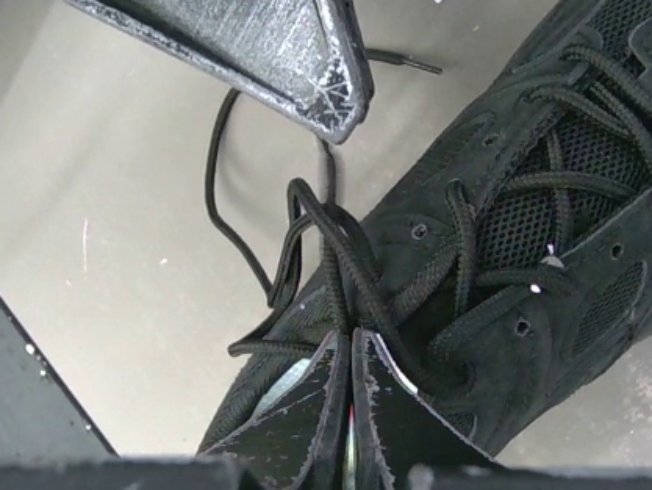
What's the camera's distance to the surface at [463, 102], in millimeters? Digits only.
240
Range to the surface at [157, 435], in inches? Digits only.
12.8
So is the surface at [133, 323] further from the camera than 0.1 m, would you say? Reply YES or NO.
YES
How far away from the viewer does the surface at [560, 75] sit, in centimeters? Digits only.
15.2
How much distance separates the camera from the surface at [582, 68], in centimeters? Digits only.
14.9
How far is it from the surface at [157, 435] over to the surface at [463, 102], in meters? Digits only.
0.228
